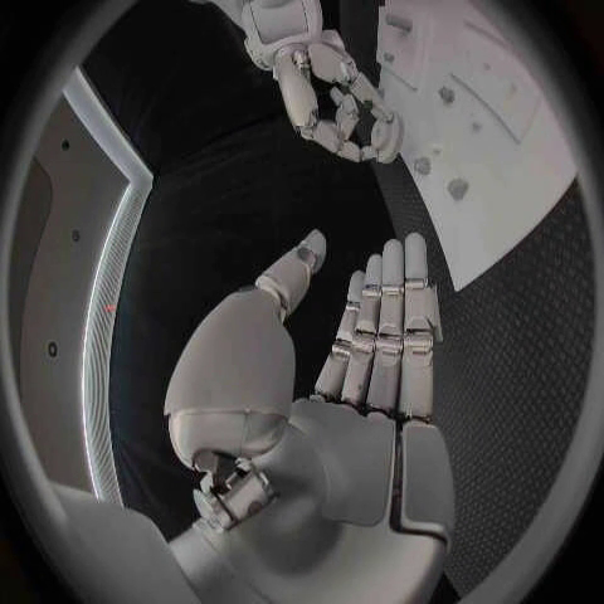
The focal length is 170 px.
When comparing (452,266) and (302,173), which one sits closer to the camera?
(452,266)

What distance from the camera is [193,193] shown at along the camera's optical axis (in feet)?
3.71

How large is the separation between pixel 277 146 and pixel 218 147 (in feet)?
2.06

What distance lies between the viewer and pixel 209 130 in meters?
1.09

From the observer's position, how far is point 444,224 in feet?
0.61

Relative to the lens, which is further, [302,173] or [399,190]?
[302,173]

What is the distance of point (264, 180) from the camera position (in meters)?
0.96

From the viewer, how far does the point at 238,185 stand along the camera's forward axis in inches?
39.73

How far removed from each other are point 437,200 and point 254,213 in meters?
0.93

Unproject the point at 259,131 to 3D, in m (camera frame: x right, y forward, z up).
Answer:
(-0.350, 1.078, 1.090)

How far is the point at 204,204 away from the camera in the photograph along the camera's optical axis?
106.2 centimetres

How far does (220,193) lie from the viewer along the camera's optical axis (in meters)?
1.04

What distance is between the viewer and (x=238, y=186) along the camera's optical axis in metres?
1.01

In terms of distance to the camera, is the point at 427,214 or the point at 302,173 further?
the point at 302,173

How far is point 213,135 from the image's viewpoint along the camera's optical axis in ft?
3.72

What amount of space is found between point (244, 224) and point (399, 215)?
86.3cm

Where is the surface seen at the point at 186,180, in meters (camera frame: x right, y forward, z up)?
(-1.061, 1.196, 0.896)

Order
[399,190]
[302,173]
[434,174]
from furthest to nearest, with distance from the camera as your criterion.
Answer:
[302,173]
[399,190]
[434,174]

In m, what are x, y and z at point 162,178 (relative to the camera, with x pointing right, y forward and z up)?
(-1.599, 1.358, 1.144)

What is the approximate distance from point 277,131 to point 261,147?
0.555ft

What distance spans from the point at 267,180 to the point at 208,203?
473 mm

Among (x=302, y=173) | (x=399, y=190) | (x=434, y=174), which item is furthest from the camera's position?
(x=302, y=173)

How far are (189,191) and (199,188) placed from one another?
128 millimetres
